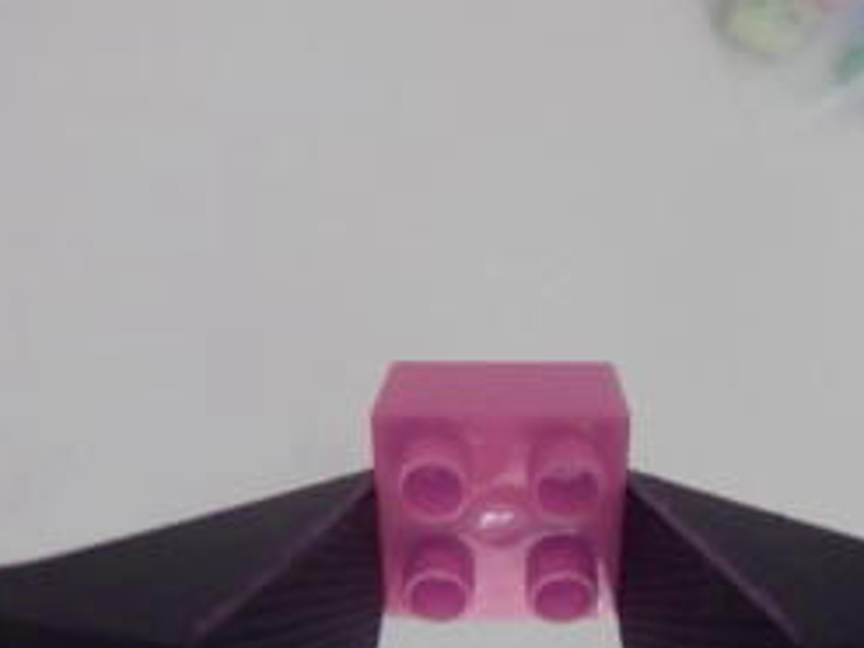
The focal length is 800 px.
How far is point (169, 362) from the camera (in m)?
0.256
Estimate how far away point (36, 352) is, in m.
0.246
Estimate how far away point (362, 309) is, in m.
0.275
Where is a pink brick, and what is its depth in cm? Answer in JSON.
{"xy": [498, 436], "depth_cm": 9.5}
